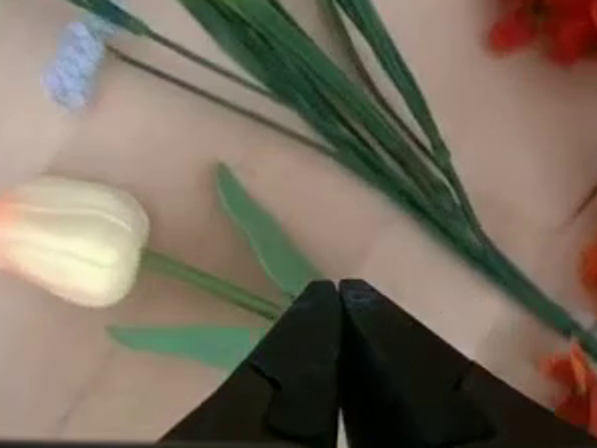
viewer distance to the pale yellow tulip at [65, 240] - 163 mm
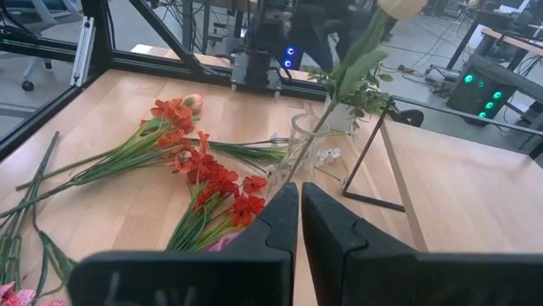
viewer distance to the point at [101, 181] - 373 mm
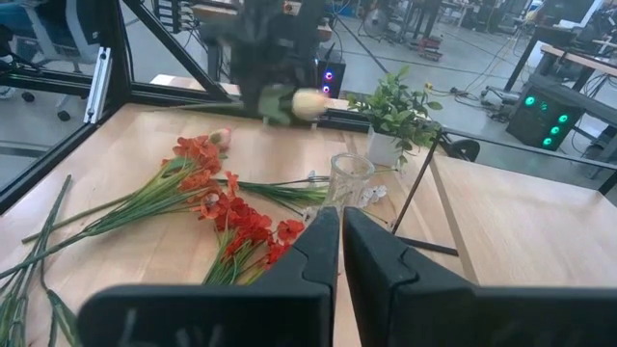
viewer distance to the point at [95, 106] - 564 mm
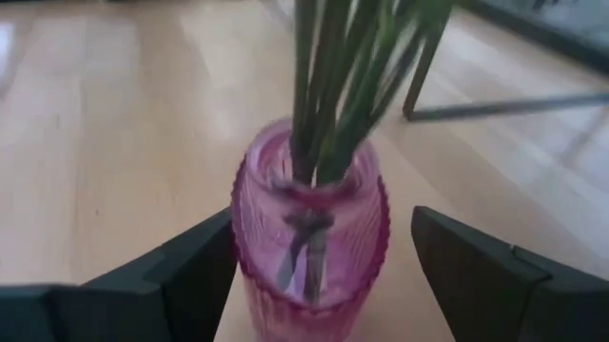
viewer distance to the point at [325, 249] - 82 mm
